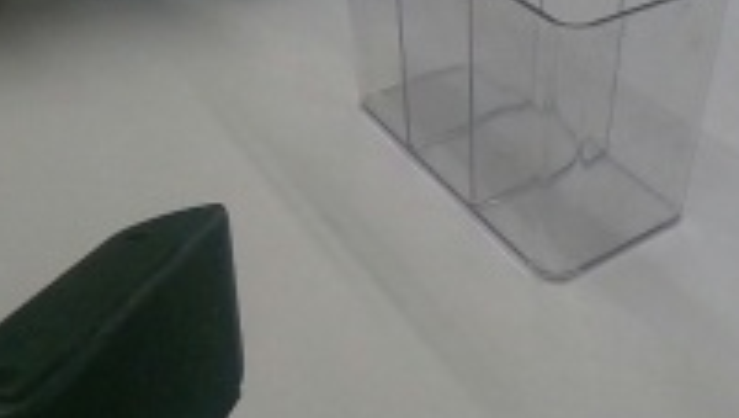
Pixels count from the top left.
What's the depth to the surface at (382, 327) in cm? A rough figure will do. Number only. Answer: 23
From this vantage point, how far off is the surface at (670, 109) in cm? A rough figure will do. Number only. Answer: 22
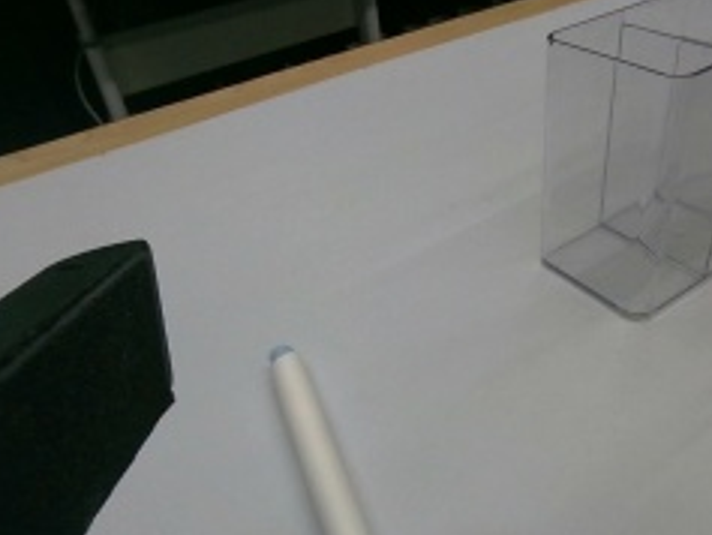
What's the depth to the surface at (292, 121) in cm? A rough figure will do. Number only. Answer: 46
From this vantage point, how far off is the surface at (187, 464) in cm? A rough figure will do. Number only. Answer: 23
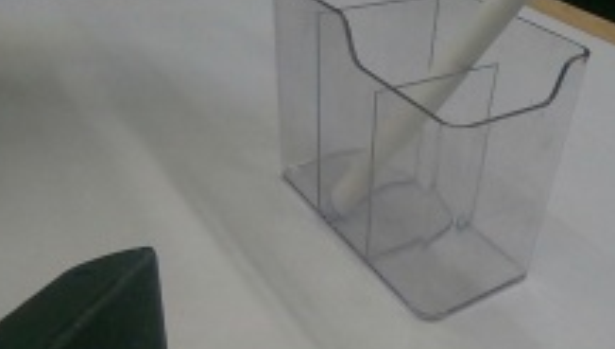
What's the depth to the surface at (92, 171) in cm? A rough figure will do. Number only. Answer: 32
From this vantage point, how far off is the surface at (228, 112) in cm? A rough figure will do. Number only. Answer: 38
